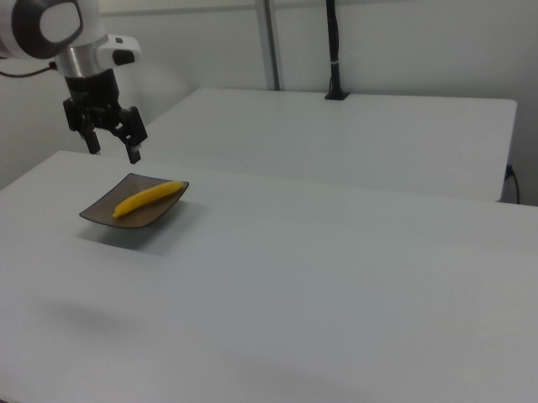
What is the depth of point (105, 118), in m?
0.846
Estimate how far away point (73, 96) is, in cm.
81.5
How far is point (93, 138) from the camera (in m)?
0.920
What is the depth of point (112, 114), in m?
0.837
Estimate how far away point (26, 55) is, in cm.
67.4
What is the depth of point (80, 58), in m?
0.761
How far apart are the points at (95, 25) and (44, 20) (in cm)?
11.1
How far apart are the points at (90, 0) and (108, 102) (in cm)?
15.7
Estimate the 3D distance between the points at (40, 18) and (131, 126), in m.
0.223
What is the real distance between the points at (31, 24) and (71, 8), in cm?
6.8
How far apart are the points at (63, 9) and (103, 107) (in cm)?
18.6
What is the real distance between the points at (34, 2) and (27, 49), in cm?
6.0
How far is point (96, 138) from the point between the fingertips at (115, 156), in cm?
5.0
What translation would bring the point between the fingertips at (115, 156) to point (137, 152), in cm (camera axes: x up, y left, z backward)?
0.4, -4.8, 3.5
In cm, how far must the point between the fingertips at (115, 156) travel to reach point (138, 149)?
6.2
